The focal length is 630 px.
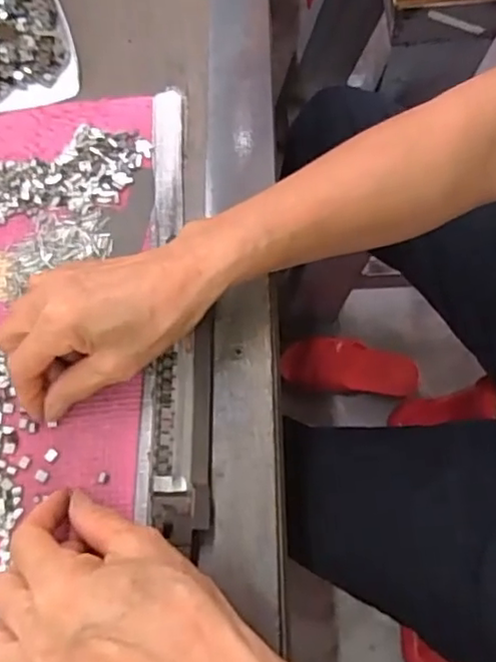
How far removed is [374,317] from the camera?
44.11 inches

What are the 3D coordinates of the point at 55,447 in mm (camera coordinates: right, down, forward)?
(-112, 64, 380)

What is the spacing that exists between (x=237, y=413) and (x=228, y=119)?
0.702 ft

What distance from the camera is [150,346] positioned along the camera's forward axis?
0.343 meters

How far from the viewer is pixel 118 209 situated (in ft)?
1.404

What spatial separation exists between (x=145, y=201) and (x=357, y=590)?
37.8 cm

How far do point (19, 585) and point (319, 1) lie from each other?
829 mm

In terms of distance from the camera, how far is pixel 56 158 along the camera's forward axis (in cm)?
44.4

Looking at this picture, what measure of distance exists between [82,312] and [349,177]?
16.6cm

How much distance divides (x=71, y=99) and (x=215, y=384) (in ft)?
0.835

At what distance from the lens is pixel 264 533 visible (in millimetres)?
367

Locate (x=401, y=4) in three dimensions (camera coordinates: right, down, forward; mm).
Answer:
(140, -301, 534)

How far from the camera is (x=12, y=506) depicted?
370 millimetres

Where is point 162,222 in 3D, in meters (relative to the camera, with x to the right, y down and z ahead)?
(-0.058, -0.077, 0.421)

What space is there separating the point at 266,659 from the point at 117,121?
1.154 feet

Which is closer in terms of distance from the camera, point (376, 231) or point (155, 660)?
point (155, 660)

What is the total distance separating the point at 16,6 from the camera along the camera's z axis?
18.33 inches

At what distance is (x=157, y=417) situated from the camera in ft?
1.204

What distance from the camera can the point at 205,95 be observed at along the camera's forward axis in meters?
0.465
